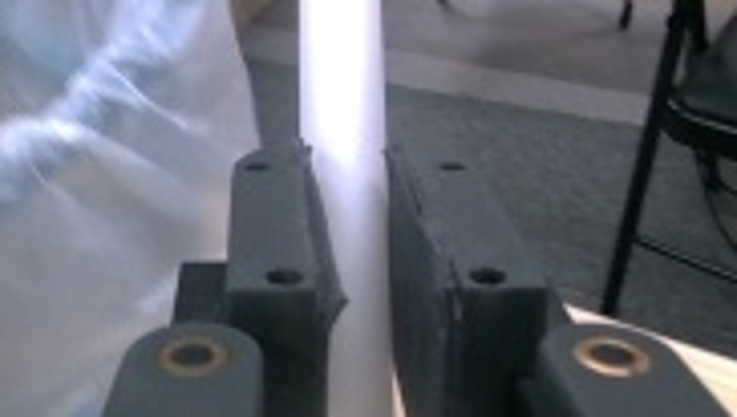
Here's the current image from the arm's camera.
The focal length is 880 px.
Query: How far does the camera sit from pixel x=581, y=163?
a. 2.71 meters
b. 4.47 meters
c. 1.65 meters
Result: c
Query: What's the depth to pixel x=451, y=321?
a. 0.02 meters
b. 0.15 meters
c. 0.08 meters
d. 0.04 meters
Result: c
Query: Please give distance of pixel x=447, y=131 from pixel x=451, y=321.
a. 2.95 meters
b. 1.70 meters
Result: b
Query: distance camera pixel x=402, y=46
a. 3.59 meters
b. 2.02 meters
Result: b
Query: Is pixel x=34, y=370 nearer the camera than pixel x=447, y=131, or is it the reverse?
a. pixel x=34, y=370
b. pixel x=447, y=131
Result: a
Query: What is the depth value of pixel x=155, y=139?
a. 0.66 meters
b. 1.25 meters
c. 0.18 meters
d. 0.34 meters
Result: c
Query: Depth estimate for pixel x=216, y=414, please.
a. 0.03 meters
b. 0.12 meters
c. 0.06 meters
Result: c
